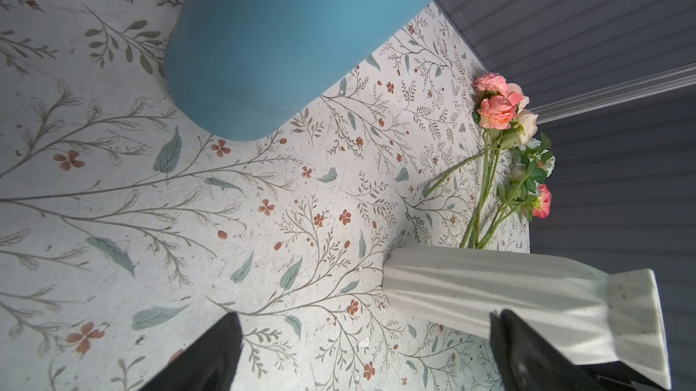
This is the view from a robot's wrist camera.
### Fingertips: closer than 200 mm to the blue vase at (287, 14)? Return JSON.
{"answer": true}

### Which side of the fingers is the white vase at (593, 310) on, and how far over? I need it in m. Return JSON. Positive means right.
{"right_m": 0.165}

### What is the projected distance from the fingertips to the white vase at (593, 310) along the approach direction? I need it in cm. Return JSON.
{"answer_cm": 6.3}

